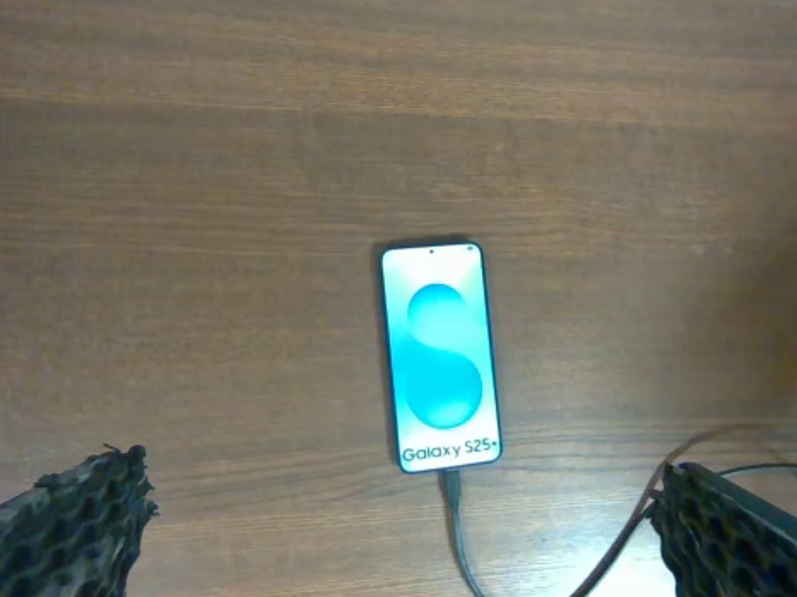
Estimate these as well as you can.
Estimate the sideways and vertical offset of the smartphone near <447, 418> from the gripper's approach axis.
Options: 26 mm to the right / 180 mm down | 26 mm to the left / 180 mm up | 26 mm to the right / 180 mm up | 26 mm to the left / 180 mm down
26 mm to the right / 180 mm down
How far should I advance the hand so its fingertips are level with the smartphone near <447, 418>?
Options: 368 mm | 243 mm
243 mm
